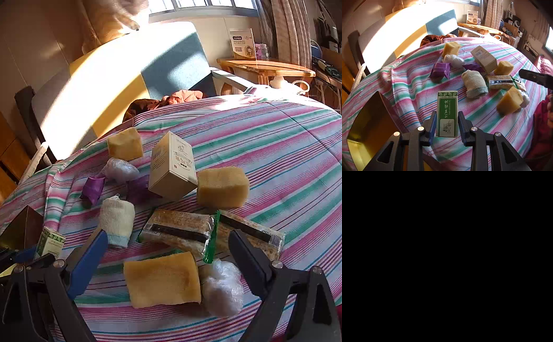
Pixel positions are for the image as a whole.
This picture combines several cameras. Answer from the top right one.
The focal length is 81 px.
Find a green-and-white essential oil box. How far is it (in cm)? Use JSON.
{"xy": [447, 105], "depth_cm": 11.9}
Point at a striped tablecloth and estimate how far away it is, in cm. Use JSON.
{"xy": [416, 84], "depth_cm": 22.8}
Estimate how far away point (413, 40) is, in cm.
64.5
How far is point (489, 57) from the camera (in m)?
0.22
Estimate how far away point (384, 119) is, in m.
0.17
